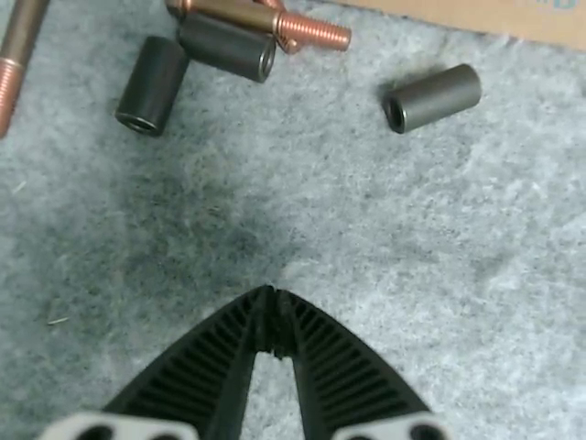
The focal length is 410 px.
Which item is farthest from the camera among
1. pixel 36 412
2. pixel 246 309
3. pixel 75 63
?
pixel 75 63

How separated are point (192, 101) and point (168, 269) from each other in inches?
2.67

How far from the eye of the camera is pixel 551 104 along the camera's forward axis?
0.578ft

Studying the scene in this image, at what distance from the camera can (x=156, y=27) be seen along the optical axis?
0.172 metres

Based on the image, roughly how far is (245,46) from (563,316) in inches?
6.23

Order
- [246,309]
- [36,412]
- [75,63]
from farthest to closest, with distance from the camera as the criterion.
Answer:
[75,63]
[36,412]
[246,309]

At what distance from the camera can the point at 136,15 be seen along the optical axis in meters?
0.173

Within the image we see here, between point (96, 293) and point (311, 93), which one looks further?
point (311, 93)

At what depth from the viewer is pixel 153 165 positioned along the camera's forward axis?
0.529 feet

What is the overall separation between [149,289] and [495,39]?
0.579 ft

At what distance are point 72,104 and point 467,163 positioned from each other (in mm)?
160

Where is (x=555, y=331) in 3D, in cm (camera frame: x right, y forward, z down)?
(9.4, 15.6, 4.2)

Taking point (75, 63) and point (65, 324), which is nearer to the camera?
point (65, 324)

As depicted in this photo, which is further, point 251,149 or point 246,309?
point 251,149

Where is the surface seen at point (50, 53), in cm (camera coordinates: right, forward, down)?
(-10.3, 16.7, -6.8)

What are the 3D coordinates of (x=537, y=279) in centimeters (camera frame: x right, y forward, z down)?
(9.0, 16.0, 2.3)

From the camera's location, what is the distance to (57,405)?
142 mm

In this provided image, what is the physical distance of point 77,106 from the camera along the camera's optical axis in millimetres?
164

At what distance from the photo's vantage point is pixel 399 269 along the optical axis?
0.516 ft

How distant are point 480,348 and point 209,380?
10.7 cm

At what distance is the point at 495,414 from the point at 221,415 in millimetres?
114

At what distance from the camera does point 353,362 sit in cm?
9.6

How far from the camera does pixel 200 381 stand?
0.088 metres
